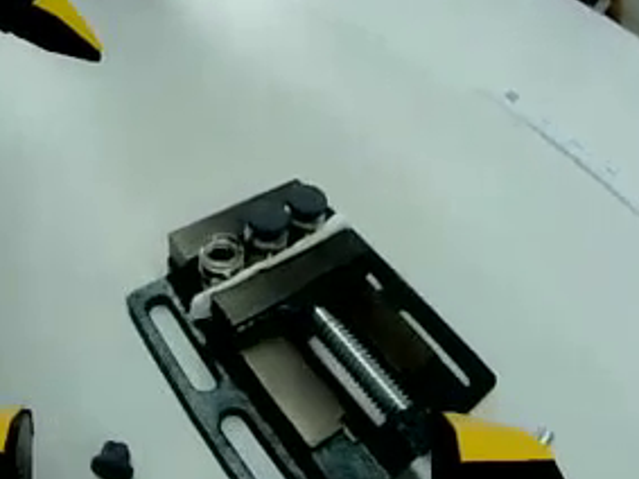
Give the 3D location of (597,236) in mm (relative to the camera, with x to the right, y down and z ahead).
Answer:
(219, 3, 330)

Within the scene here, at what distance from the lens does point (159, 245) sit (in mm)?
266

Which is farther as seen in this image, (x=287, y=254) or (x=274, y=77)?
(x=274, y=77)

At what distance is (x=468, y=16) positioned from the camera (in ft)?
1.964

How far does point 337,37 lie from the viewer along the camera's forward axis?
48.3 centimetres

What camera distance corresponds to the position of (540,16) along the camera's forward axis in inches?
26.37

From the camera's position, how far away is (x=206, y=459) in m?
0.193

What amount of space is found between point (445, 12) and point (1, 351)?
634 mm

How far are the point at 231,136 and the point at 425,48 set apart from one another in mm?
276

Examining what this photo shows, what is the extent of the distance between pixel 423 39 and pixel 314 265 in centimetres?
39.6

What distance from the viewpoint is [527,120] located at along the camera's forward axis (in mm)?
426

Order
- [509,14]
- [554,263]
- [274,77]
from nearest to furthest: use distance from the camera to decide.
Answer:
[554,263] < [274,77] < [509,14]

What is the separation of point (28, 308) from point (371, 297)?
18.1 centimetres

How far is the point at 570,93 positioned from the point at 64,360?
553 millimetres

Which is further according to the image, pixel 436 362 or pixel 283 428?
pixel 436 362

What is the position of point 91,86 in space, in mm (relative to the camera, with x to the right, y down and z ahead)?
(-195, -132, 365)

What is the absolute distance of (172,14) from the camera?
480mm

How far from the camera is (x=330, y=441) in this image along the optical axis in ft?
0.616

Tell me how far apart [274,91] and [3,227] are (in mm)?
244

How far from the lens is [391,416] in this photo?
0.612 ft

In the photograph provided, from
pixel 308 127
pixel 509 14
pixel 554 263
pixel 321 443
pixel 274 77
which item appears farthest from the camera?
pixel 509 14

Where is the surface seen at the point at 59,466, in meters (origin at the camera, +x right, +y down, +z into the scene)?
(-0.109, 0.106, 0.174)

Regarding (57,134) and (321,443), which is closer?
(321,443)
